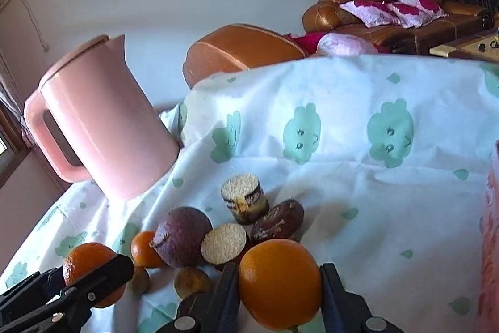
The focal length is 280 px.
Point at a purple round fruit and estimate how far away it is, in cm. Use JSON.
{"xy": [180, 234], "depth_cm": 18.4}
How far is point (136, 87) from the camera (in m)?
0.31
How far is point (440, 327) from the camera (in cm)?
12.0
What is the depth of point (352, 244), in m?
0.18
